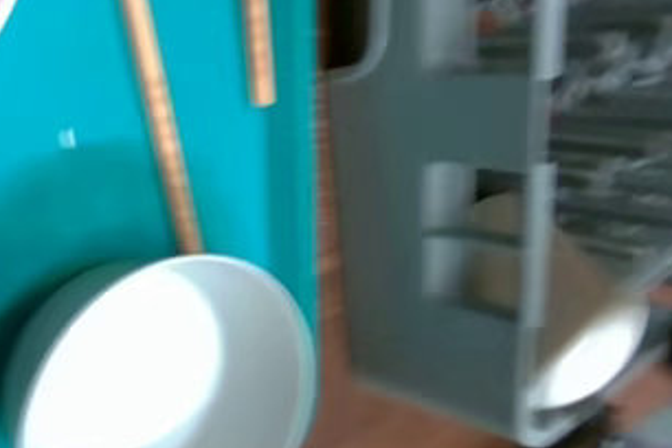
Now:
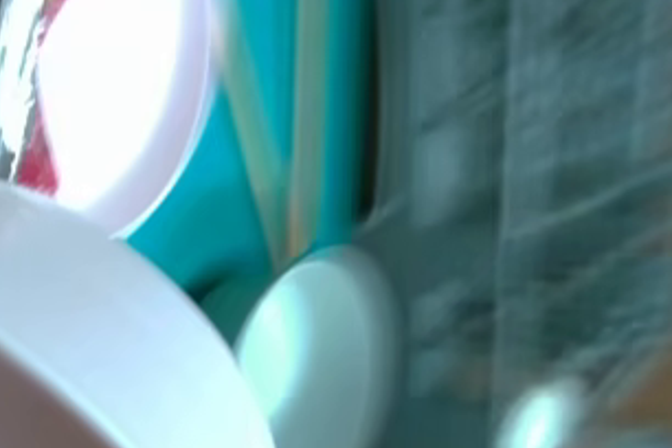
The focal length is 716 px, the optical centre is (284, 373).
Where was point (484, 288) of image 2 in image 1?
[499, 169]
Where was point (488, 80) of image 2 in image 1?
out of view
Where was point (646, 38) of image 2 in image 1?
out of view
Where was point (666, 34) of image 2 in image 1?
out of view
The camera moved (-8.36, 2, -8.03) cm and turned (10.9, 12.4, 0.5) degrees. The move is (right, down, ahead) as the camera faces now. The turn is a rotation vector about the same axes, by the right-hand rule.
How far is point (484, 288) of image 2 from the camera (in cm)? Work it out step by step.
Match in image 1: (499, 169)
Lens distortion: small
Without the rotation = (499, 169) rotated by (-10.9, -12.4, -0.5) degrees = (332, 315)
Shift in x = 332 - 484 = -152 px
Pixels from centre = 332 - 284 = 48 px
Depth = (focal length * move right - pixels from centre * move ahead) / shift = (716 * (-8.36) - 48 * (-8.03)) / (-152) = (-5985.76 - (-385.44)) / (-152) = -5600.32 / (-152) = 36.8 cm
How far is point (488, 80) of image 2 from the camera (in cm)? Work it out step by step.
Match in image 1: out of view, so can't triangulate
Depth by eye ~ 34.2 cm
